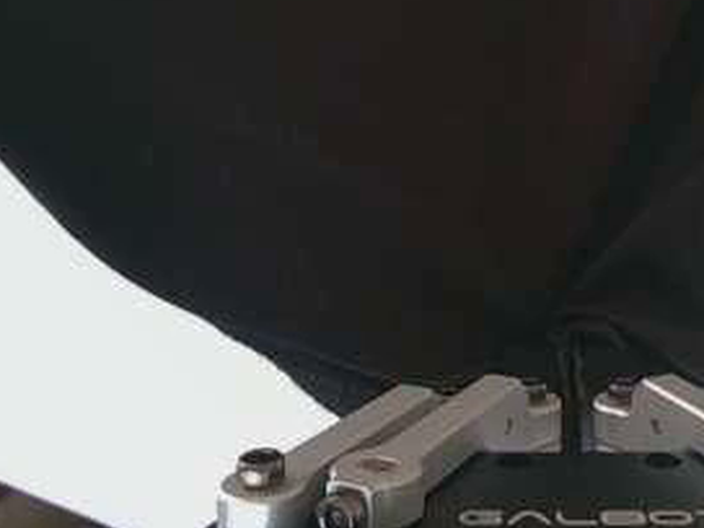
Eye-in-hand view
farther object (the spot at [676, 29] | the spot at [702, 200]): spot at [676, 29]
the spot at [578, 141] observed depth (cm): 27.7
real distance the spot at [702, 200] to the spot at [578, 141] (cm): 5.1
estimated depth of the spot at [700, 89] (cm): 28.0
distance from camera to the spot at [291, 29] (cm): 29.7
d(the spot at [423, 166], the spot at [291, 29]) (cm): 5.8
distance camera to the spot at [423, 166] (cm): 28.3
